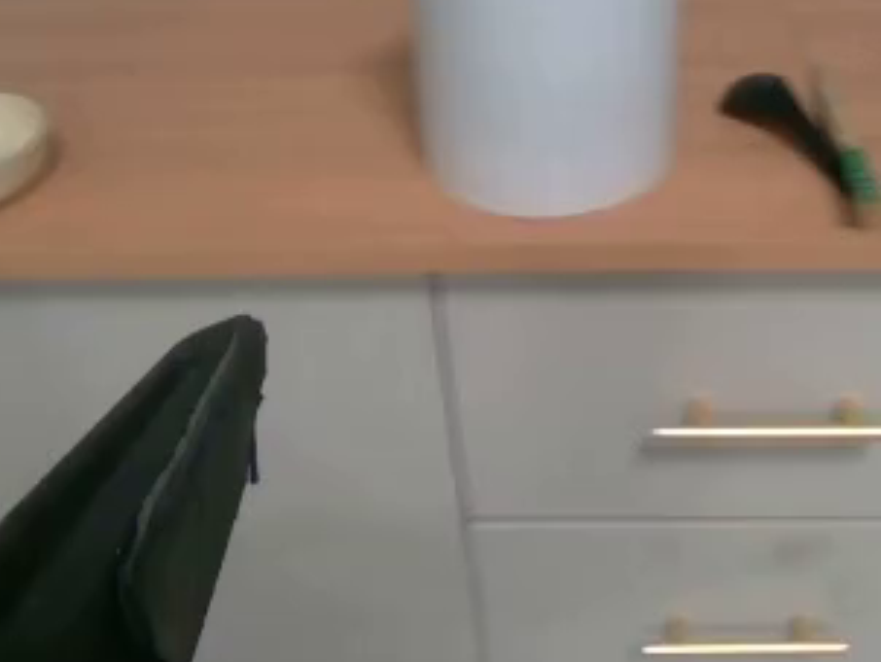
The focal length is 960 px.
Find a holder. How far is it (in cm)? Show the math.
Location: (538, 18)
Endpoints: (415, 30), (675, 30)
Size in pixels = 675 - 415 = 260 px
Actual size ≈ 12.7 cm
Depth = focal length * actual size / size in pixels = 960 * 12.7 / 260 = 46.9 cm
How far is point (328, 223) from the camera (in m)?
0.50
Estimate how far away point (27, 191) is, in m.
0.54
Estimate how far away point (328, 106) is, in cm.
61.6
